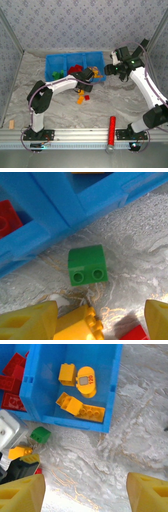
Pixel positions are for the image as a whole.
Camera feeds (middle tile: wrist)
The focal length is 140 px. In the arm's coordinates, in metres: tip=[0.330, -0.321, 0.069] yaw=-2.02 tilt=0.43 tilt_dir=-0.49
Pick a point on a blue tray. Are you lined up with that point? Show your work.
Blue tray: pixel (100, 193)
Going straight down, the gripper lands at: (99, 289)
Gap right in the picture ~ 0.000 m
Gap up in the picture ~ 0.073 m
Picture right, in the arm's axes = (cos(yaw), sin(yaw)) = (cos(-2.02), sin(-2.02)) = (-0.434, -0.901)
Picture up, in the arm's axes = (-sin(yaw), cos(yaw)) = (0.901, -0.434)
Move = gap right * picture right + gap up * picture up = 0.000 * (-0.434, -0.901) + 0.073 * (0.901, -0.434) = (0.066, -0.032) m
New position = tip + move = (0.330, -0.321) + (0.066, -0.032) = (0.396, -0.353) m
Length of the move = sqrt(0.066**2 + (-0.032)**2) = 0.073 m
Lined up (within 0.02 m)? 0.073 >= 0.02, so no
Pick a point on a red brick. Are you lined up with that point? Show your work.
Red brick: pixel (134, 334)
Going straight down, the gripper lands at: (99, 289)
Gap right in the picture ~ 0.034 m
Gap up in the picture ~ -0.043 m
Picture right, in the arm's axes = (cos(yaw), sin(yaw)) = (cos(-2.02), sin(-2.02)) = (-0.434, -0.901)
Picture up, in the arm's axes = (-sin(yaw), cos(yaw)) = (0.901, -0.434)
Move = gap right * picture right + gap up * picture up = 0.034 * (-0.434, -0.901) + (-0.043) * (0.901, -0.434) = (-0.053, -0.012) m
New position = tip + move = (0.330, -0.321) + (-0.053, -0.012) = (0.277, -0.333) m
Length of the move = sqrt((-0.053)**2 + (-0.012)**2) = 0.054 m
Lined up (within 0.02 m)? 0.054 >= 0.02, so no
